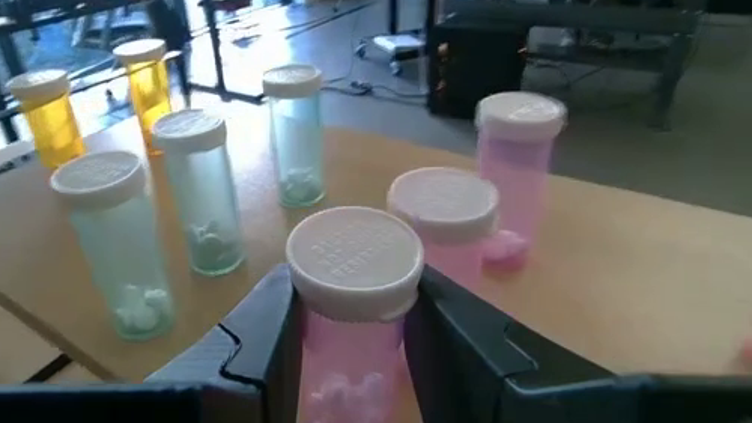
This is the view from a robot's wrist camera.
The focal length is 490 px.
Which way should I slide the picture under the crop box to centre the pink bottle at pixel <521, 116>, right or left?
left

If the robot exchanged the positions of the pink bottle at pixel <521, 116> and the white cap at pixel <354, 249>, would the white cap at pixel <354, 249> appear on the left or right of the pink bottle at pixel <521, 116>?
right

If someone denied that the white cap at pixel <354, 249> is nearer the camera than the pink bottle at pixel <521, 116>, would they be wrong or right?
wrong

Suppose a lens blur is added that grows stronger with distance from the camera. Which of the white cap at pixel <354, 249> or the pink bottle at pixel <521, 116> would be more blurred?
the pink bottle

